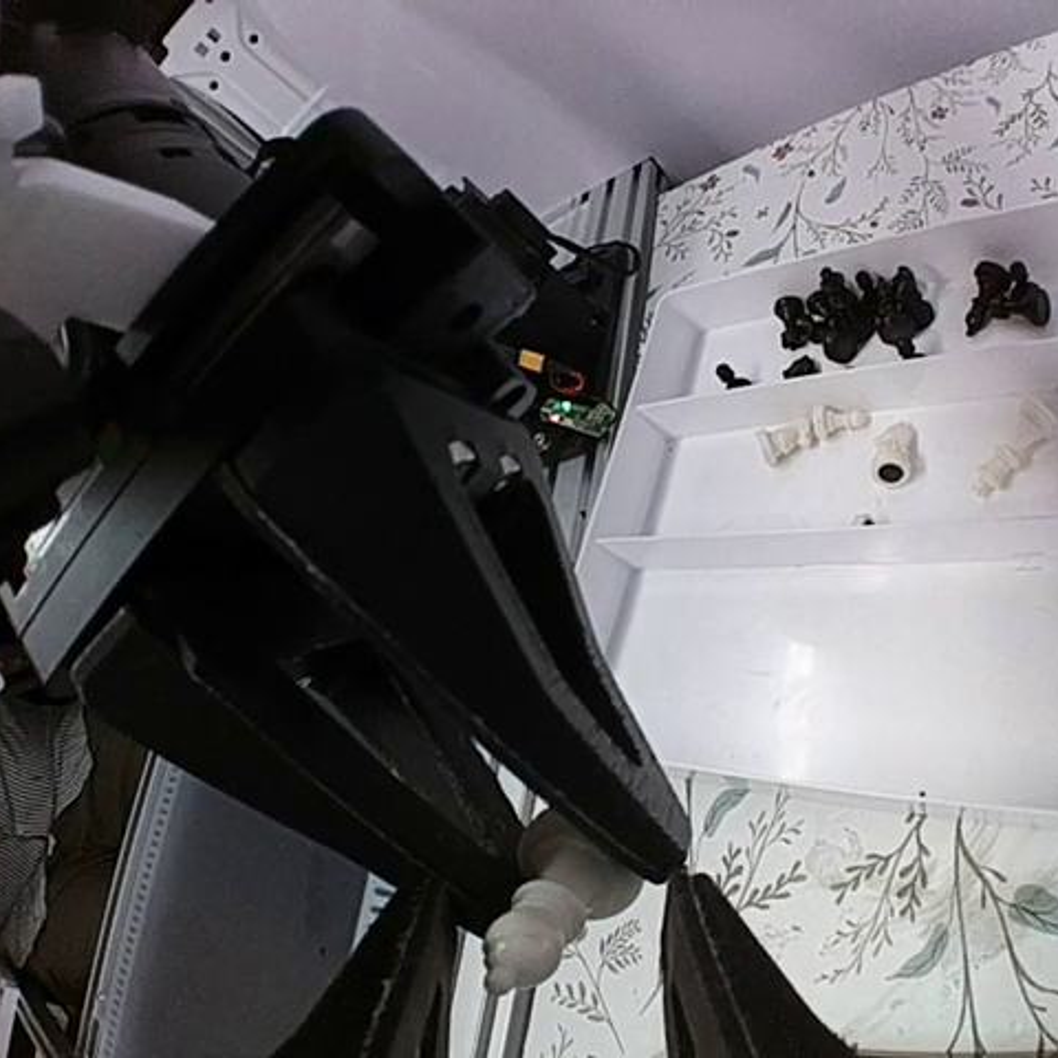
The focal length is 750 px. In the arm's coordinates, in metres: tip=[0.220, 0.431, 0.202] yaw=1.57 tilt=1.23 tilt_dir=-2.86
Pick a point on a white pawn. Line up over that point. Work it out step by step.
White pawn: pixel (1037, 428)
Going straight down, the gripper lands at: (553, 908)
Gap right in the image ≈ 0.112 m
Gap up in the image ≈ 0.171 m
Image right, in the arm's axes = (cos(yaw), sin(yaw)) = (cos(1.57), sin(1.57)) = (0.001, 1.000)
Image up, in the arm's axes = (-sin(yaw), cos(yaw)) = (-1.000, 0.001)
Move = gap right * image right + gap up * image up = 0.112 * (0.001, 1.000) + 0.171 * (-1.000, 0.001) = (-0.171, 0.112) m
Target = tip + move = (0.220, 0.431) + (-0.171, 0.112) = (0.049, 0.543) m
Length of the move = sqrt((-0.171)^2 + 0.112^2) = 0.204 m
Lined up already (within 0.02 m)? 0.204 >= 0.02, so no
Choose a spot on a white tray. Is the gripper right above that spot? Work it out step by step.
White tray: pixel (944, 651)
Going straight down, the gripper lands at: (553, 908)
Gap right in the image ≈ 0.041 m
Gap up in the image ≈ 0.104 m
Image right, in the arm's axes = (cos(yaw), sin(yaw)) = (cos(1.57), sin(1.57)) = (0.001, 1.000)
Image up, in the arm's axes = (-sin(yaw), cos(yaw)) = (-1.000, 0.001)
Move = gap right * image right + gap up * image up = 0.041 * (0.001, 1.000) + 0.104 * (-1.000, 0.001) = (-0.104, 0.041) m
Target = tip + move = (0.220, 0.431) + (-0.104, 0.041) = (0.116, 0.472) m
Length of the move = sqrt((-0.104)^2 + 0.041^2) = 0.112 m
Lined up (within 0.02 m)? 0.112 >= 0.02, so no
